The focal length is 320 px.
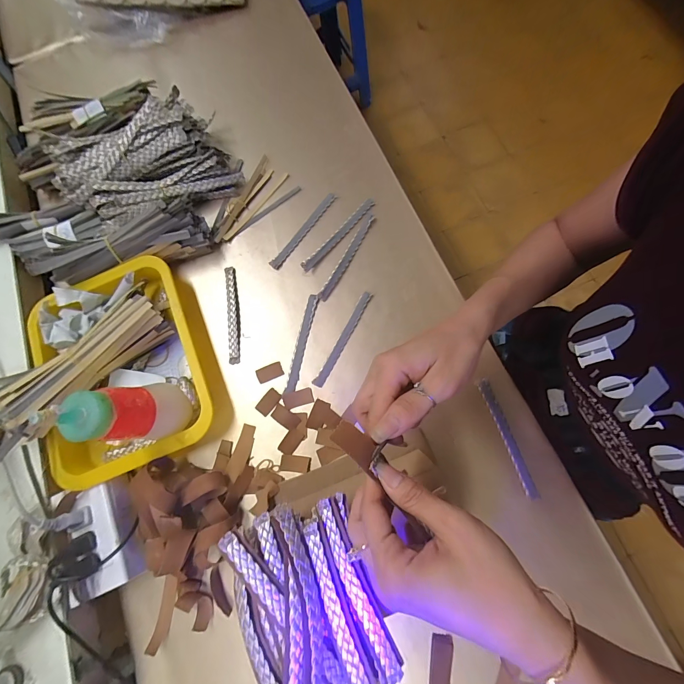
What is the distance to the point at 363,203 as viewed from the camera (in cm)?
46.5

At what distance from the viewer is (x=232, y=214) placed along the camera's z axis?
46.8 cm

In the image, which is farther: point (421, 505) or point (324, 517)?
point (324, 517)

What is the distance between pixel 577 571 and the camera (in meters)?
0.354

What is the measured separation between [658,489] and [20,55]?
109.4 cm

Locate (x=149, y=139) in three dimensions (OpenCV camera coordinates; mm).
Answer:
(-251, -264, 421)

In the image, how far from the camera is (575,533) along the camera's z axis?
0.362 meters

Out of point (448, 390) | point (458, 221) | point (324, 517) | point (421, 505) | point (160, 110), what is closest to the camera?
point (421, 505)

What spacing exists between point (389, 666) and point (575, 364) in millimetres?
273

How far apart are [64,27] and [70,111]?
0.208 meters

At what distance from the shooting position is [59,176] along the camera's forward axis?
0.399 m

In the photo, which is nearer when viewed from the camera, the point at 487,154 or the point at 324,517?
the point at 324,517

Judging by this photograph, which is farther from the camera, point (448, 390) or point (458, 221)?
point (458, 221)

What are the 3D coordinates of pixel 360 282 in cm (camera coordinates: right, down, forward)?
(2.5, -8.1, 44.0)

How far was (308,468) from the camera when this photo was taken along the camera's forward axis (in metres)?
0.390

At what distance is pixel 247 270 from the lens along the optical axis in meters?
0.455

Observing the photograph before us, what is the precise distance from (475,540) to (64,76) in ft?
3.090

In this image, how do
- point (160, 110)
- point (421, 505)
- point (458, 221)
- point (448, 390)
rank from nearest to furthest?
point (421, 505) < point (448, 390) < point (160, 110) < point (458, 221)

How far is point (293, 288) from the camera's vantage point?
452 millimetres

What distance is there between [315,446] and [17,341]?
1.372ft

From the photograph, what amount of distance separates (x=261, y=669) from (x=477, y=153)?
161.9 centimetres

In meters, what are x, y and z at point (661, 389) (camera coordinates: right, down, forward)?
(0.206, 0.031, 0.208)

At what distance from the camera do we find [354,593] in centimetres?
25.0
